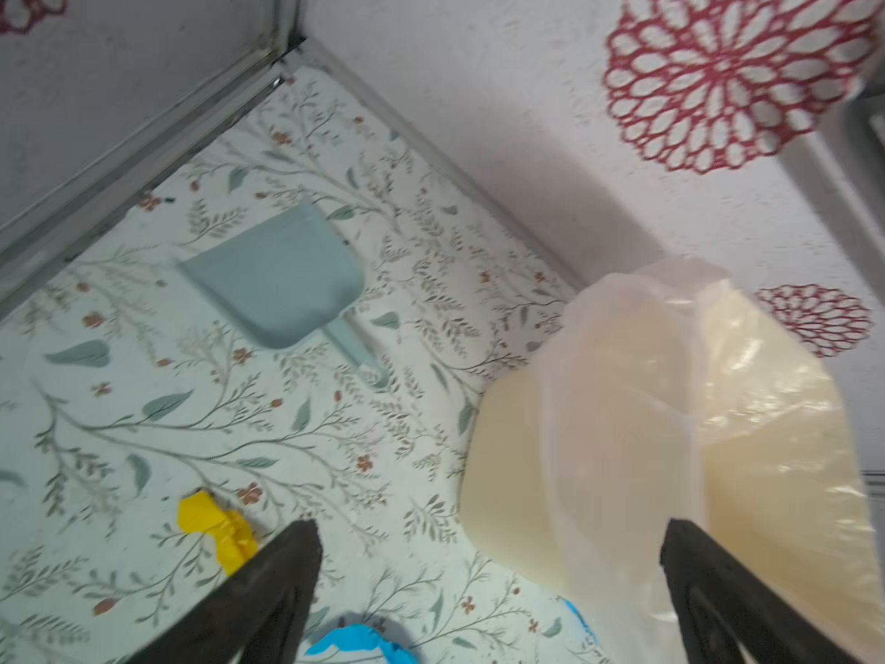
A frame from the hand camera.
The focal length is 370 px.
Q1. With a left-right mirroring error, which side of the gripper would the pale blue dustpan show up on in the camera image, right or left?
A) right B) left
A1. A)

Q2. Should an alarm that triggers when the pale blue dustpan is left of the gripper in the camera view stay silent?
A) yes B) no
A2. B)

